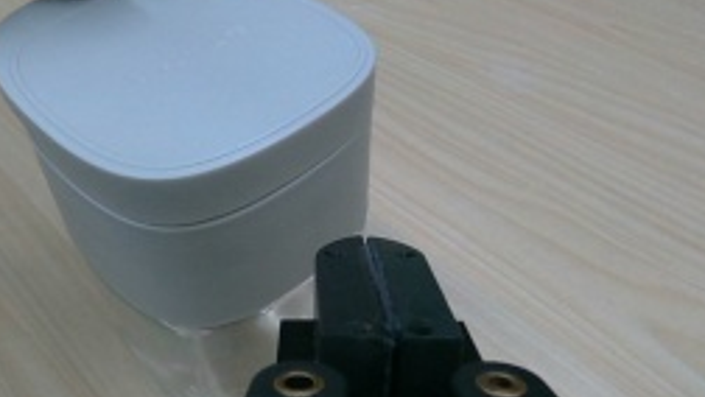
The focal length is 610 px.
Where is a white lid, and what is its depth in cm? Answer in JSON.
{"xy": [172, 76], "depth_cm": 13.0}
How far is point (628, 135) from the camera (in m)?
0.296
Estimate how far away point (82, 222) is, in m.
0.136
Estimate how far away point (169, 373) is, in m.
0.213
